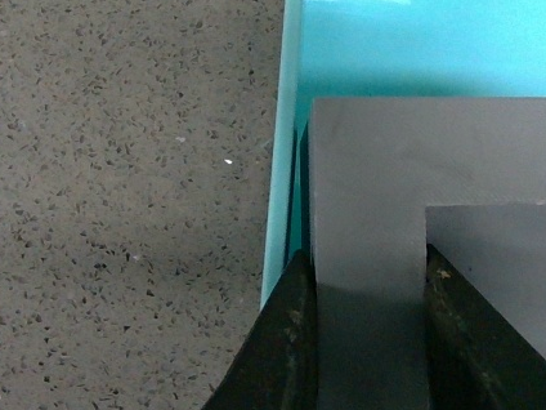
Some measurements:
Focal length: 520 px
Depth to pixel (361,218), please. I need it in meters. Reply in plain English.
The distance from the camera to pixel (361,218) is 0.089 m.

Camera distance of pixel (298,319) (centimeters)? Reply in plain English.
Pixel (298,319) appears at a camera distance of 7.8 cm.

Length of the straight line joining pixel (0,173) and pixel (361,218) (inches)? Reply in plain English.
A string stretched from pixel (0,173) to pixel (361,218) would measure 6.8 in.

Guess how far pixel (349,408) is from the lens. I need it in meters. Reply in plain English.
Pixel (349,408) appears at a camera distance of 0.088 m.

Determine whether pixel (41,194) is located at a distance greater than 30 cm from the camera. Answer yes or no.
no

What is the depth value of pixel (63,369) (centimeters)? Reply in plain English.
The range from the camera to pixel (63,369) is 19.9 cm.

